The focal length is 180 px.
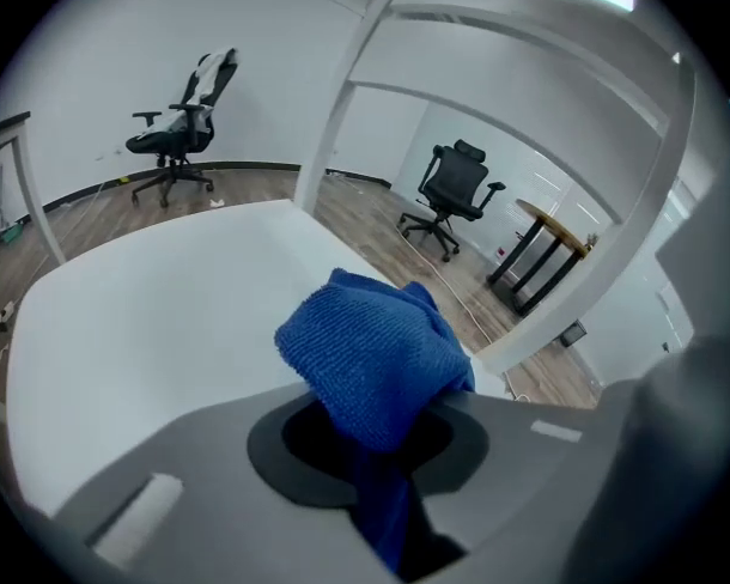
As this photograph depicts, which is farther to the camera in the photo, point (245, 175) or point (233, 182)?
point (245, 175)

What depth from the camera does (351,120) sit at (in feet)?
5.873

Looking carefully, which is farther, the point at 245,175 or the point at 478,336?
the point at 245,175

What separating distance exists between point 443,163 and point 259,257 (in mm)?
2006

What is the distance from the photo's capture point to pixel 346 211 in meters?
1.468

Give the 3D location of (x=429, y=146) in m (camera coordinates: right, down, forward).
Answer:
(0.978, -2.202, 2.200)

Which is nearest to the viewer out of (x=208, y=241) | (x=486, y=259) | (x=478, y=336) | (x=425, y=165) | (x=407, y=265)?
(x=208, y=241)

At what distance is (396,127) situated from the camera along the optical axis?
6.902 ft

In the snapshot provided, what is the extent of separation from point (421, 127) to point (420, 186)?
1808mm

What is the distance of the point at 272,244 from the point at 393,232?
4.639 ft

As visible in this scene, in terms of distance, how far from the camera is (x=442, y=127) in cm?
194.0

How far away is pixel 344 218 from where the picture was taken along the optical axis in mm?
1352

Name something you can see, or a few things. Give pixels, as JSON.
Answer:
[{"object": "seat", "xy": [164, 297]}, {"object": "cloth", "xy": [373, 356]}]

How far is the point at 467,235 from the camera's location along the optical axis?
2.280 metres

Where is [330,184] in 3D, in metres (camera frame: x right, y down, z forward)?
(-0.400, -1.259, 1.910)

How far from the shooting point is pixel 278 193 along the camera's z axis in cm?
130.3

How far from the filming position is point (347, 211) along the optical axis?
1.479 m

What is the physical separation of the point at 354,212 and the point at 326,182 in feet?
2.749
